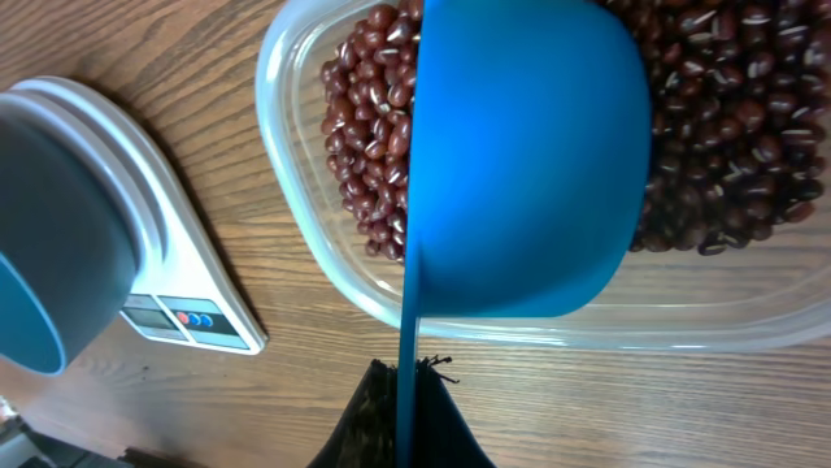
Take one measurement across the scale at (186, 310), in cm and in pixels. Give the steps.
Real size ≈ 21.9 cm
Edge pixels: (48, 77), (211, 349)
Apparent size = √((211 − 48)² + (349 − 77)²) = 317 px
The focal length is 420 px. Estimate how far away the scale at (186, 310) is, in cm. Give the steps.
Distance from the camera = focal length × real size / apparent size = 420 × 21.9 / 317 = 29.0 cm
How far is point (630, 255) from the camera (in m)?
0.186
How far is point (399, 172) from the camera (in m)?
0.125
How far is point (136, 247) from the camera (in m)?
0.260
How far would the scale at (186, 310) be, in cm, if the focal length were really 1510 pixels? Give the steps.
Distance from the camera = focal length × real size / apparent size = 1510 × 21.9 / 317 = 104.3 cm
